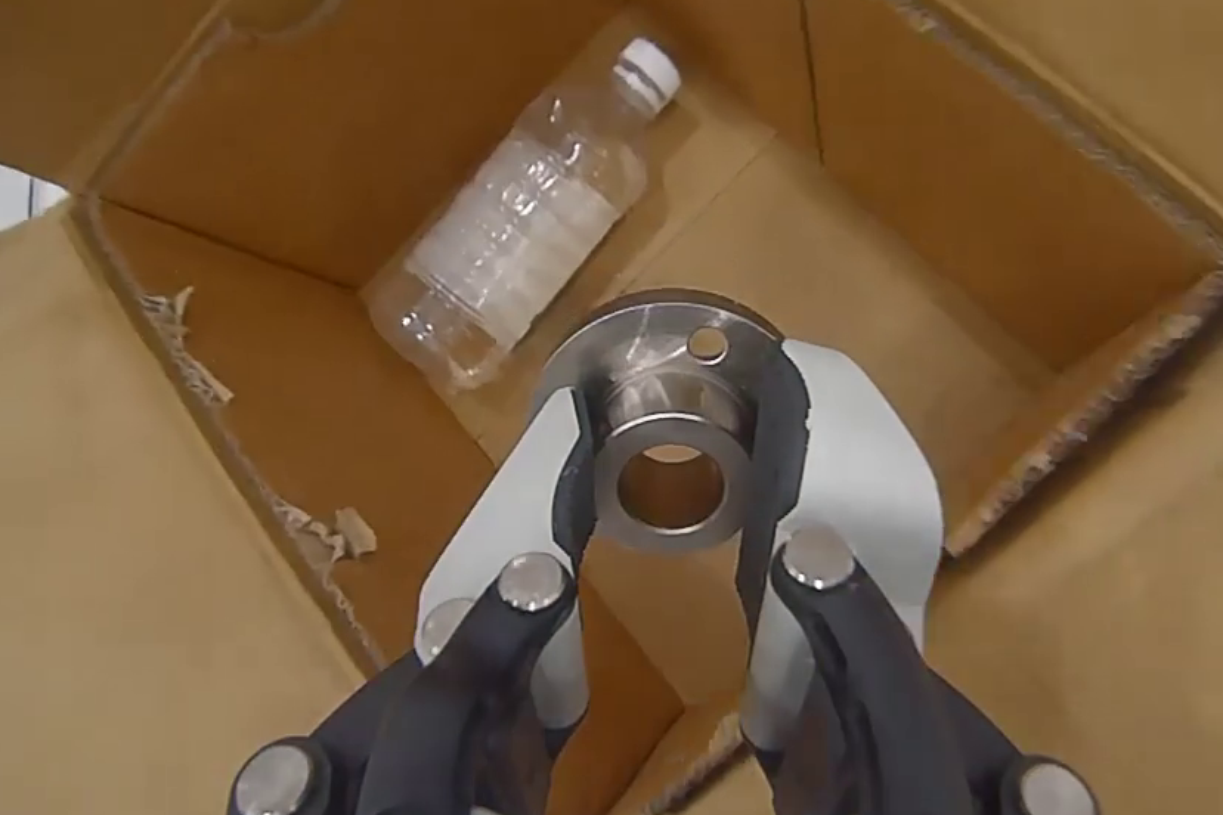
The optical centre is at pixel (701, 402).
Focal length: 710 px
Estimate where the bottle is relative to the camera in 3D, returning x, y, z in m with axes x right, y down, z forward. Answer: -0.069, -0.089, 0.322
